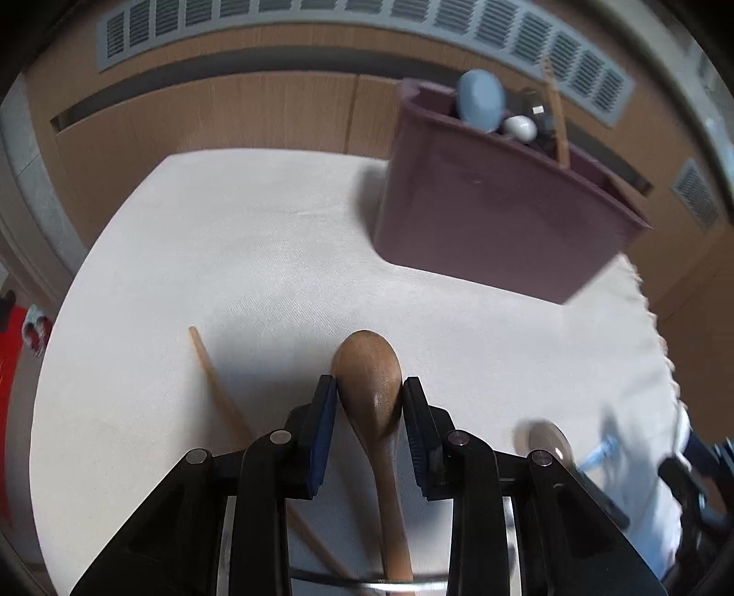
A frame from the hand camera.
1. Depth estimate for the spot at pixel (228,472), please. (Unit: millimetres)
around 68mm
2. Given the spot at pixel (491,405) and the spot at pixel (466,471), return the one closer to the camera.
the spot at pixel (466,471)
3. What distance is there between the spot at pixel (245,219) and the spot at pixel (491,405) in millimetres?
around 205mm
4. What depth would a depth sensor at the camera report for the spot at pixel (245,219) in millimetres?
around 186mm
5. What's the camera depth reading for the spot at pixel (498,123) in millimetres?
around 142mm
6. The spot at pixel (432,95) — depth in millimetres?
around 141mm
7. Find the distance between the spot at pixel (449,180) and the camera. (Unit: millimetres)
around 127mm
